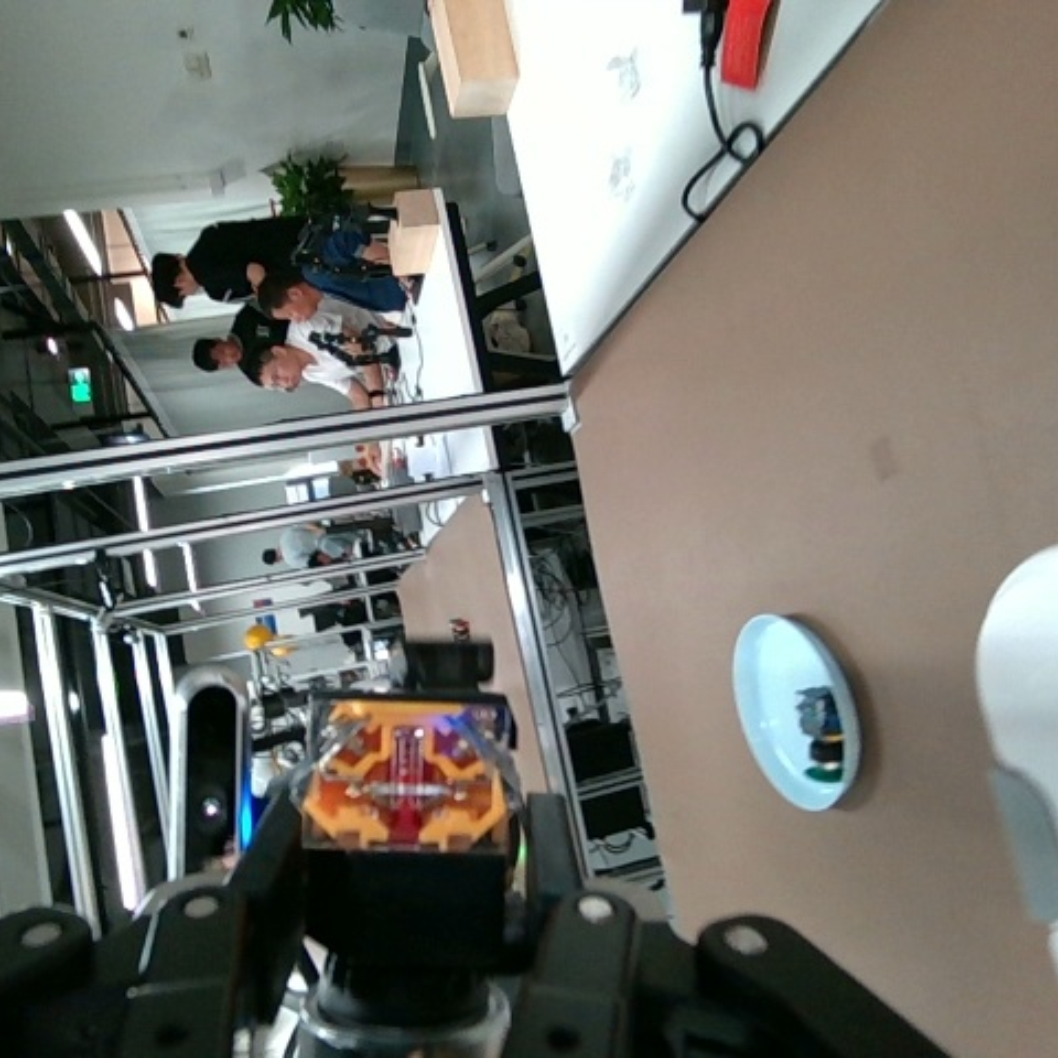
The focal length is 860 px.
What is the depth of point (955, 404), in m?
0.566
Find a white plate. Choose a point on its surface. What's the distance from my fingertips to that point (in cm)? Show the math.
Where the fingertips would meet: pixel (425, 843), depth ≈ 16.4 cm
White plate: pixel (787, 662), depth ≈ 80.9 cm
Ahead = object depth - fingertip depth = 80.9 - 16.4 = 64.5 cm
Right of the fingertips ≈ 30.2 cm
Down from the fingertips ≈ 6.4 cm
Total distance = √(ahead² + right² + down²) = √(64.5² + 30.2² + 6.4²) = 71.5 cm
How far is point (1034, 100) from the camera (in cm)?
47.4
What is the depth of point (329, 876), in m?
0.135
